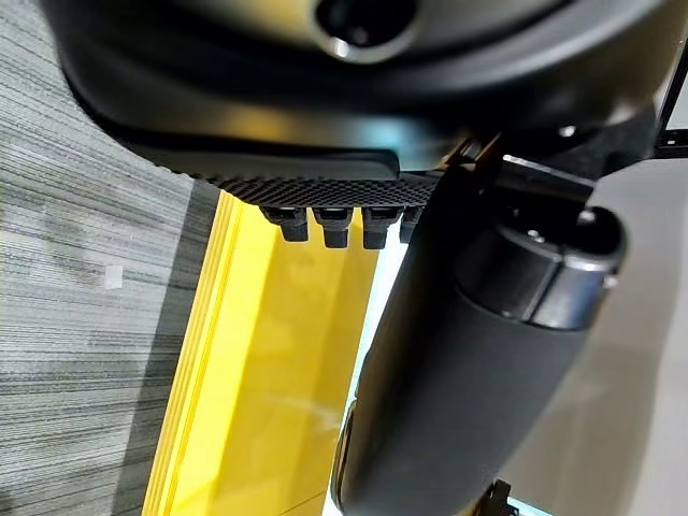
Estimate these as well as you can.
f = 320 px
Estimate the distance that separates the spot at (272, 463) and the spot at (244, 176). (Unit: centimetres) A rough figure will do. Approximately 76 centimetres.
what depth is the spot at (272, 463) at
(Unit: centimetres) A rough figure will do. Approximately 69 centimetres.
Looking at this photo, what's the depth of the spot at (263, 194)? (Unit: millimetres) Approximately 98 millimetres.
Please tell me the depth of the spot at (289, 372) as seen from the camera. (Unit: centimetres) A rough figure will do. Approximately 69 centimetres.
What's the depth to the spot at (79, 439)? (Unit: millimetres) Approximately 572 millimetres.
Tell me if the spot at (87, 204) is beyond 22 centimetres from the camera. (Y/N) Y.
